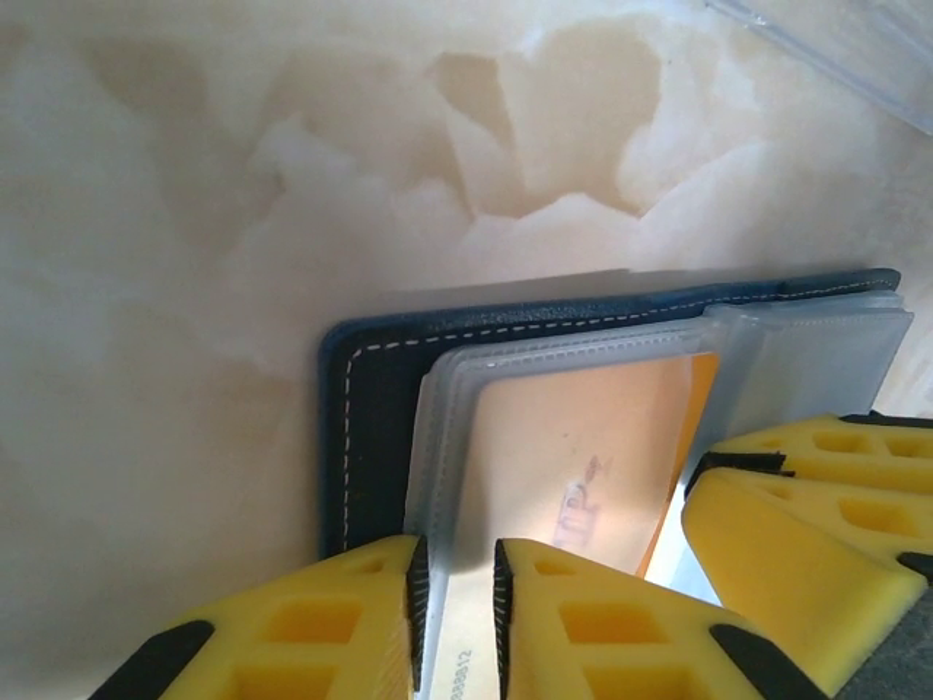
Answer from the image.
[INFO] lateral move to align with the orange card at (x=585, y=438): 2cm to the right.
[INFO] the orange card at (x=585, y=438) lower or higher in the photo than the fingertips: Higher.
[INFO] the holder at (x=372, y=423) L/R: Left.
